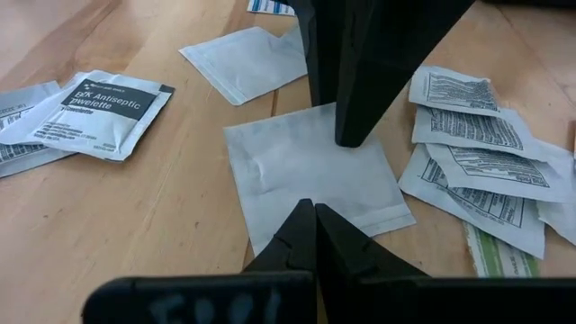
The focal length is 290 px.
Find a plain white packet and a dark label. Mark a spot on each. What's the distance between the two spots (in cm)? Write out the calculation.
Plain white packet: pixel (292, 166), depth ≈ 12.3 cm
Dark label: pixel (127, 102), depth ≈ 14.0 cm
Offset across the image ≈ 8.6 cm
Depth offset = 14.0 - 12.3 = 1.7 cm
Straight-line distance = √(offset across the image² + depth offset²) = √(8.6² + 1.7²) = 8.8 cm
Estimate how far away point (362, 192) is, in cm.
12.0
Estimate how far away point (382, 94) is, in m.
0.112
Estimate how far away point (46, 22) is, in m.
0.185
